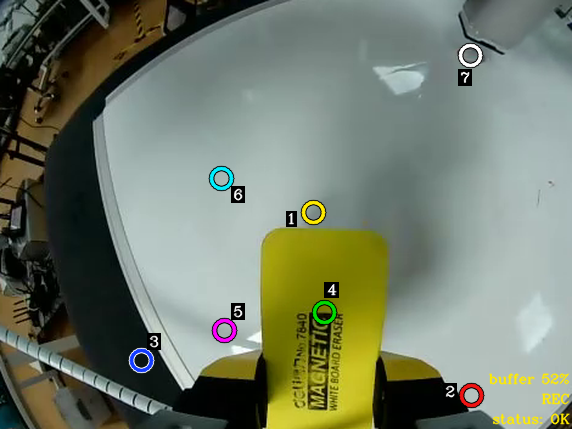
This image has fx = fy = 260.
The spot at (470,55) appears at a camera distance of 17.4 centimeters.
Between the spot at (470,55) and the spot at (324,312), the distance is 27.9 centimeters.
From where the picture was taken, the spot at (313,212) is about 16.9 centimeters away.
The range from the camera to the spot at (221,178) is 18.2 centimeters.
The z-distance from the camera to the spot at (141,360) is 17.0 centimeters.
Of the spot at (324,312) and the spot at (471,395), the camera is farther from the spot at (471,395).
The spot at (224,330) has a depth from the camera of 16.4 centimeters.
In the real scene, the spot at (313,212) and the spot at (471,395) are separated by 19.8 centimeters, point to point.
